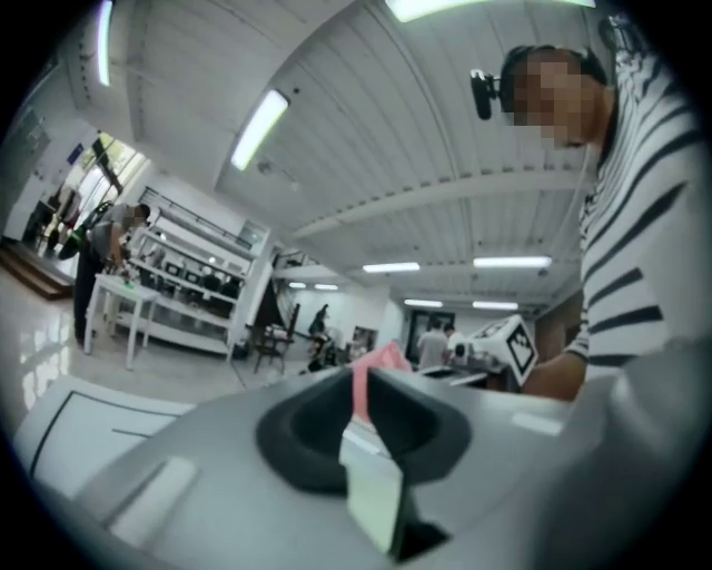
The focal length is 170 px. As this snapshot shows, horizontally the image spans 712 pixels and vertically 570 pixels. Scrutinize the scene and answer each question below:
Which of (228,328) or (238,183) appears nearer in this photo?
(238,183)

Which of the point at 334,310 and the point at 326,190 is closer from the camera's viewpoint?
the point at 326,190

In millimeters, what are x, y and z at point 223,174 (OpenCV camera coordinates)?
(-2303, -1905, 2073)

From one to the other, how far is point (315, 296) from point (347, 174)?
5.432 meters

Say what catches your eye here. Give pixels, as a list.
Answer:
- mat [94,432]

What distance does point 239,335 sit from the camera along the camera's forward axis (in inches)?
104.30

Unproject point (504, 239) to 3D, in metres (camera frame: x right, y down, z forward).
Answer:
(2.309, -0.728, 2.108)

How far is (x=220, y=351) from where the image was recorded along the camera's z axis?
2138 millimetres

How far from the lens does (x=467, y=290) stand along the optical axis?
13.855 feet

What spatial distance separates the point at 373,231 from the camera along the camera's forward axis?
2961 millimetres

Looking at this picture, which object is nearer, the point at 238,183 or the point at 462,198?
the point at 462,198

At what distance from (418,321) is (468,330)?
1.883m

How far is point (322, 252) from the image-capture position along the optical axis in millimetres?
4212

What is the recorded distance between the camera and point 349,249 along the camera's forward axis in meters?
3.851

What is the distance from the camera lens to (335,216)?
102.65 inches

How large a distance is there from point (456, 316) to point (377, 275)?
11.223 feet

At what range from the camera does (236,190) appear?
8.127ft

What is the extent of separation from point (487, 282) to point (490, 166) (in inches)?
122.02
